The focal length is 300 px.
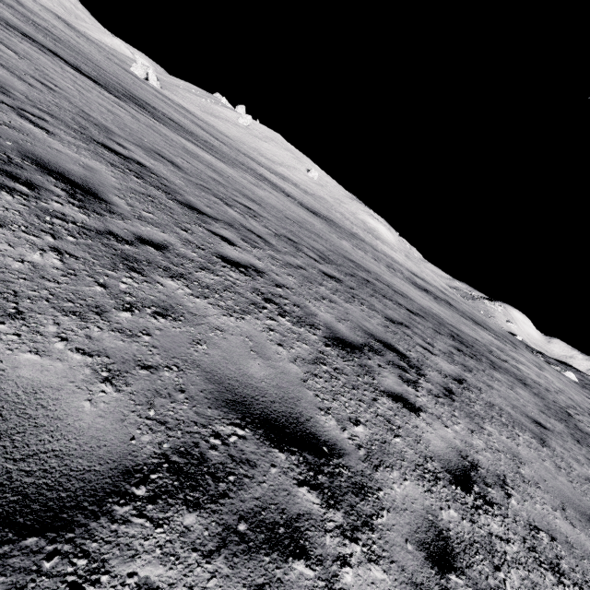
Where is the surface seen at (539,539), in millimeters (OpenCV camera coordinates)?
(2594, 2594, 3127)

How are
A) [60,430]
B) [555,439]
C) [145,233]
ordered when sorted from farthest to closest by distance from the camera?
[555,439]
[145,233]
[60,430]

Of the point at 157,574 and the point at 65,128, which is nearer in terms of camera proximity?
the point at 157,574

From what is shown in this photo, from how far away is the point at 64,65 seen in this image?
14.0 m

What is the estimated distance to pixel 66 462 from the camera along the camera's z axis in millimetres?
1336

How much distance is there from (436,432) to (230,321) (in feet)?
10.0

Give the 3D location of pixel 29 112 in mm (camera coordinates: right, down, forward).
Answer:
(-4677, -3202, 5188)

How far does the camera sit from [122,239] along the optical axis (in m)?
3.36

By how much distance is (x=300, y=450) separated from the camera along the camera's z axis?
2.23 metres

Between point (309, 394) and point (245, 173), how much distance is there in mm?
22459

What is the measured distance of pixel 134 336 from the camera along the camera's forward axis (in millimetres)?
2225

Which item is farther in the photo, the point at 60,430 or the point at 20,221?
the point at 20,221

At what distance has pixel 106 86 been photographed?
17.3 meters

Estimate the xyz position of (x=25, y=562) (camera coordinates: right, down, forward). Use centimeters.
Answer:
(-94, 93, 103)

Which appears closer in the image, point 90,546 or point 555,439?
point 90,546

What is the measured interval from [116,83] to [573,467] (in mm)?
34161

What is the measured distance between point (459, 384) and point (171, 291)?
6.46 meters

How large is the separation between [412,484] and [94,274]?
134 inches

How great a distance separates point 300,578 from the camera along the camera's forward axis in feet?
4.92

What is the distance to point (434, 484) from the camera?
287cm

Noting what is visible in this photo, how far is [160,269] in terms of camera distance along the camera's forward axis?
329 cm

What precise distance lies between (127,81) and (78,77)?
2870 cm

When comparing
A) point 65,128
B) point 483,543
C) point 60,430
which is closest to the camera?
point 60,430
